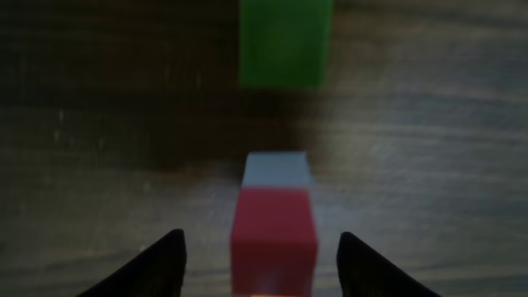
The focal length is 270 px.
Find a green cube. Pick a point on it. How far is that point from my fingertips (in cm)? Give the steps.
Where the fingertips would meet: pixel (258, 248), depth ≈ 9.6 cm
Green cube: pixel (280, 41), depth ≈ 7.9 cm
Forward = object depth - fingertip depth = 7.9 - 9.6 = -1.7 cm
Right of the fingertips ≈ 0.6 cm
Down from the fingertips ≈ -6.7 cm
Distance = √(forward² + right² + down²) = √((-1.7)² + 0.6² + (-6.7)²) = 6.9 cm
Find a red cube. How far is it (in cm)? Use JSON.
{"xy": [272, 242], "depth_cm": 7.6}
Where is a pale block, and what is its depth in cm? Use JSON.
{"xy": [278, 170], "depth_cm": 10.9}
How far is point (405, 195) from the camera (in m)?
0.128
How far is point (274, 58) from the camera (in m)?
0.081
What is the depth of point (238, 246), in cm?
7.7
